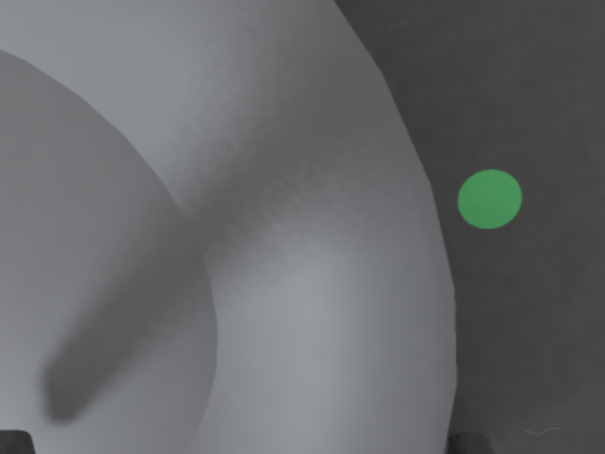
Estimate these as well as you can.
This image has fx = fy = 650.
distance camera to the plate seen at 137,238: 10.7 cm.
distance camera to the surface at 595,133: 9.9 cm.
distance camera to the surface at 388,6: 9.5 cm.
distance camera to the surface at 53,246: 10.9 cm.
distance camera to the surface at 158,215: 10.5 cm.
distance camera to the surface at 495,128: 10.0 cm.
